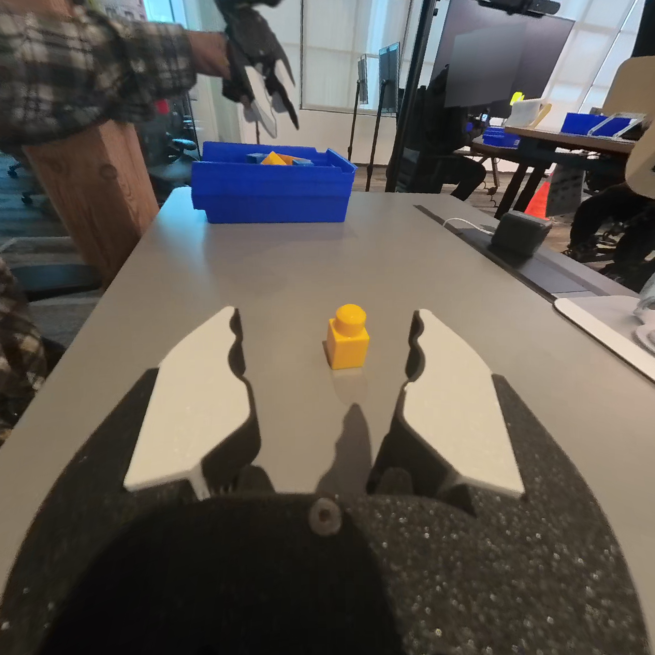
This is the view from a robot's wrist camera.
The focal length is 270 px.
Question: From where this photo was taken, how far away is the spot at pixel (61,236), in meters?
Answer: roughly 2.011 meters

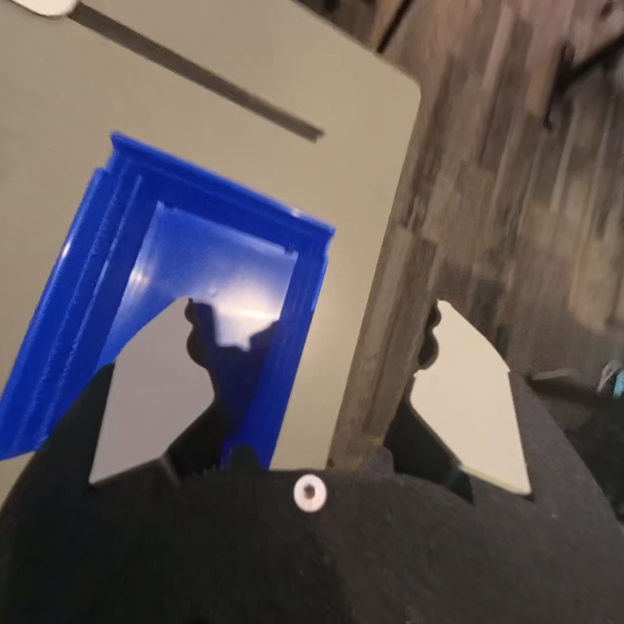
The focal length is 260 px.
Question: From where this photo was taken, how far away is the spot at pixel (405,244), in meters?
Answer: roughly 1.284 meters

